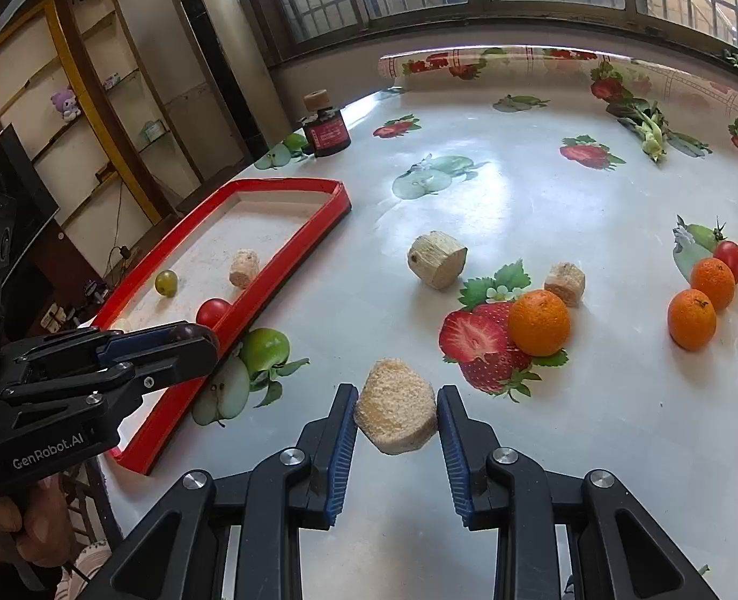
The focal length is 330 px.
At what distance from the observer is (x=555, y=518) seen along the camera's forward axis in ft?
0.19

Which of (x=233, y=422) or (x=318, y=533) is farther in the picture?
(x=233, y=422)

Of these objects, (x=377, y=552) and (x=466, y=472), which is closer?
(x=466, y=472)

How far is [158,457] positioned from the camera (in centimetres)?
18.8

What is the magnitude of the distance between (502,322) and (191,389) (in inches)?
8.24

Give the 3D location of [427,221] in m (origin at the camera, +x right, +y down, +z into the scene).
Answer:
(0.047, -0.065, 0.264)

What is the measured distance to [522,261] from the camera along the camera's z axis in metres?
0.21

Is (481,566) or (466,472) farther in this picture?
(481,566)

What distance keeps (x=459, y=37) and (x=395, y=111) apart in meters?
0.99

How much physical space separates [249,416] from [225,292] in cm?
13.0

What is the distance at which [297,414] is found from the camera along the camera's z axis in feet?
0.60

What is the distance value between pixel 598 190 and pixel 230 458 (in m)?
0.35

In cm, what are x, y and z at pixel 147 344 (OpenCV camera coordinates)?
(-11.5, 2.2, 14.1)

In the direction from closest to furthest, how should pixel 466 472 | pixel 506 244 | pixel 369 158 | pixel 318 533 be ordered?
pixel 466 472 → pixel 318 533 → pixel 506 244 → pixel 369 158

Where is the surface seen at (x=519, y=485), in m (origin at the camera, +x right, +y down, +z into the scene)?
(0.035, 0.044, 0.063)

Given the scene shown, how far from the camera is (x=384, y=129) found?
443 millimetres

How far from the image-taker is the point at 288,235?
30.7 centimetres

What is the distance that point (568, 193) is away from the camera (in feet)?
0.78

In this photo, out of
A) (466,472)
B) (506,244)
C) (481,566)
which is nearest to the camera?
(466,472)

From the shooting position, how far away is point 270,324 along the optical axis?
9.44 inches

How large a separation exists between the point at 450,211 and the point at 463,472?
227mm

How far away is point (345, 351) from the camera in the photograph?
20.3 centimetres

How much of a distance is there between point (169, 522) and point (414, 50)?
5.452ft
